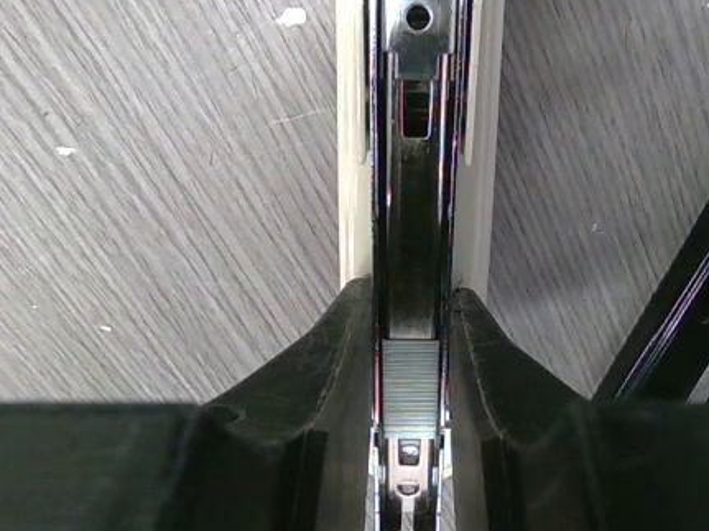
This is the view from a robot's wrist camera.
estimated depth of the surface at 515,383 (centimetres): 8.6
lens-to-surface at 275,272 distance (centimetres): 16.2
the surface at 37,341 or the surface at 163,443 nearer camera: surface at 163,443
